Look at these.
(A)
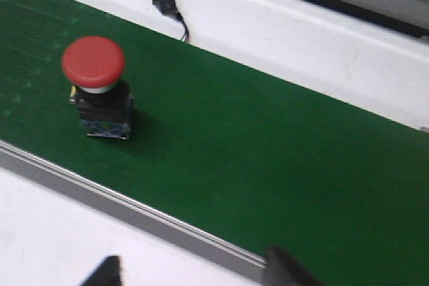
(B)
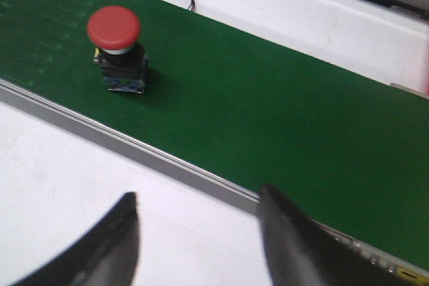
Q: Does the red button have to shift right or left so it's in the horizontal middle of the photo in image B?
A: right
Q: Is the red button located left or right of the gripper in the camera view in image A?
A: left
